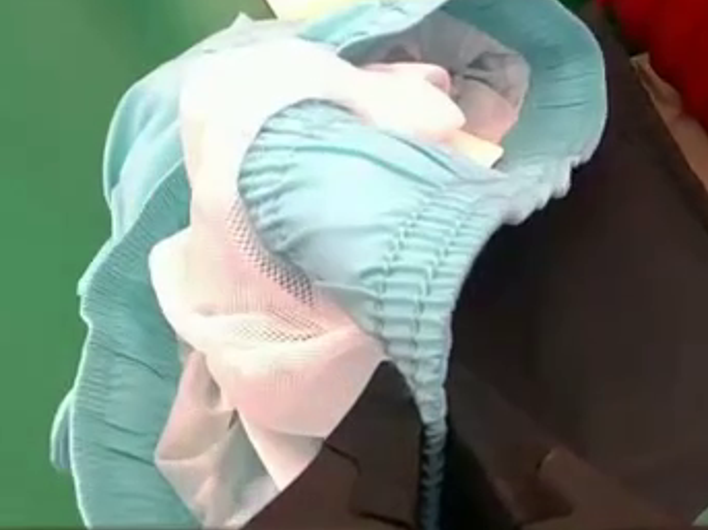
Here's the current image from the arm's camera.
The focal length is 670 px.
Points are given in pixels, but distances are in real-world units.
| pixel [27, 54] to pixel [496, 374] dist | 44.5 centimeters. |
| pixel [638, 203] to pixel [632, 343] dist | 7.9 centimeters. |
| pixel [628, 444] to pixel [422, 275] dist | 29.1 centimeters. |
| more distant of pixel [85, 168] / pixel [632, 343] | Pixel [85, 168]. |
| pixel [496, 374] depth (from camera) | 36.8 centimeters. |
